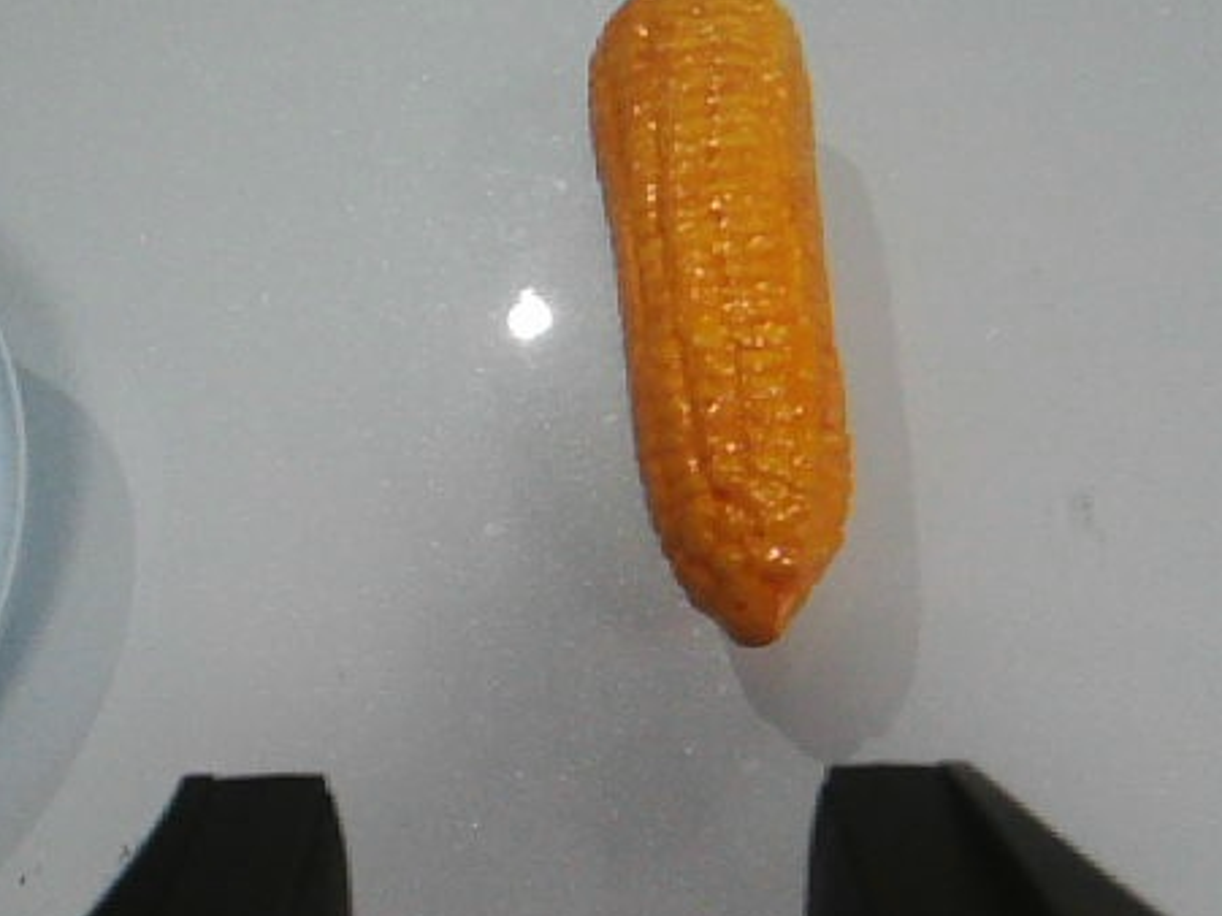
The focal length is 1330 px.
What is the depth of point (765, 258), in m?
0.239
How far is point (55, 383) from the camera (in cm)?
32.2
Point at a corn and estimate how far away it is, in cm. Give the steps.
Position in the image: (700, 101)
Edges: (624, 319), (826, 296)
Span in the image = sqrt((826 - 624)^2 + (319 - 296)^2) = 203 px
Physical span ≈ 3.7 cm
Distance = focal length * physical span / span in the image = 1330 * 3.7 / 203 = 24.2 cm
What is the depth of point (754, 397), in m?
0.233
